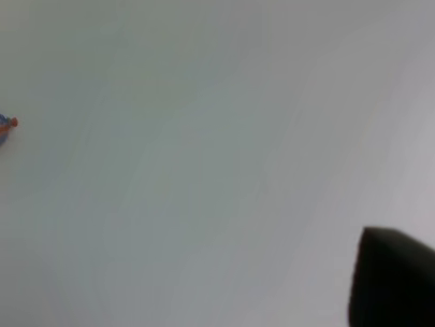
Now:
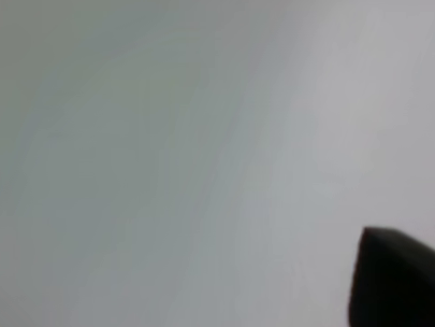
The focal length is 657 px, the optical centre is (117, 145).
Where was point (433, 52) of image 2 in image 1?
out of view
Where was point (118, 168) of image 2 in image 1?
[235, 180]
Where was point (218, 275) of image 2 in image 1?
[322, 311]
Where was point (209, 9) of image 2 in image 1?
[359, 35]
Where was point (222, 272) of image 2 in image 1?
[327, 308]
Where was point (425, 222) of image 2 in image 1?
out of view
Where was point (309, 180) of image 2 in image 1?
out of view
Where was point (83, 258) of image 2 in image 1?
[185, 262]
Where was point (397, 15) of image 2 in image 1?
out of view
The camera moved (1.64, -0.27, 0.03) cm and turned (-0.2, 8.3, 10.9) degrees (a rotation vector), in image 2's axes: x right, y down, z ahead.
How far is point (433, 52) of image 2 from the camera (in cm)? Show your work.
Match in image 1: out of view, so can't triangulate
Depth by eye ≈ 49.6 cm
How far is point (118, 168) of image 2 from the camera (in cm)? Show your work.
Match in image 1: (235, 180)
Lens distortion: small
Corrected for the turn = (235, 180) rotated by (0.2, -8.3, -10.9) degrees = (143, 164)
Disparity in x = 143 - 118 = 25 px
Pixels from centre = 143 - 117 = 26 px
Depth = (focal length × move right - pixels from centre × move ahead) / disparity = (657 × 1.64 - 26 × 0.03) / 25 = (1077.48 - 0.78) / 25 = 1076.7 / 25 = 43.1 cm
